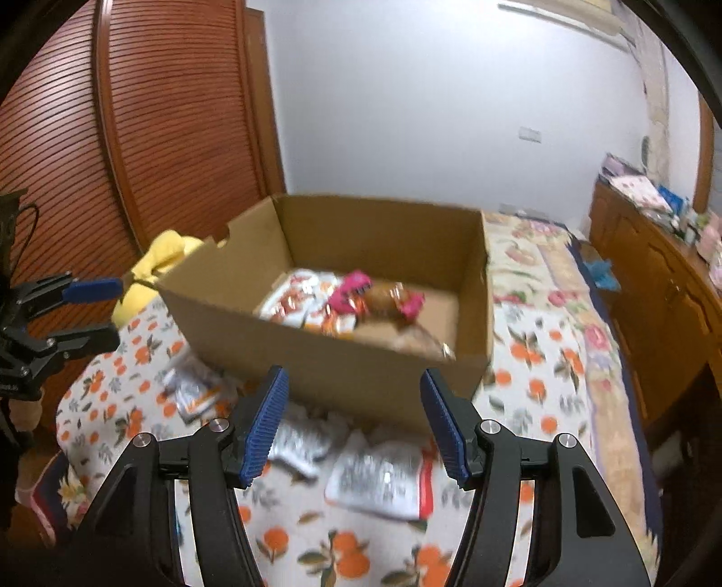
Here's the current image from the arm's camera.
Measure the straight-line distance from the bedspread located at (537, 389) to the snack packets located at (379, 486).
Approximately 0.6 ft
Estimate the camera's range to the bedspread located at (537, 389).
Approximately 0.8 ft
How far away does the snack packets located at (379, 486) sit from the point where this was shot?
Approximately 0.6 ft
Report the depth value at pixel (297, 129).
Approximately 6.4 ft
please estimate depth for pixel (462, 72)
Approximately 4.2 ft
